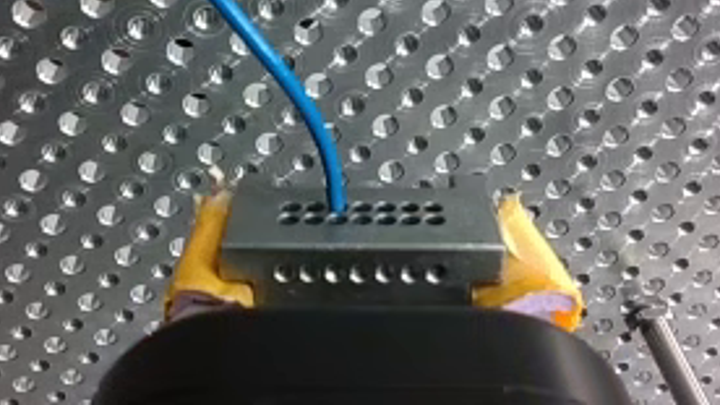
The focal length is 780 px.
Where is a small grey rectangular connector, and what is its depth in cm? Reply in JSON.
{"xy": [405, 252], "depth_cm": 12.0}
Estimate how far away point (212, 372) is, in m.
0.082
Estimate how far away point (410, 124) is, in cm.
26.7
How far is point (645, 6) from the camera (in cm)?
25.0
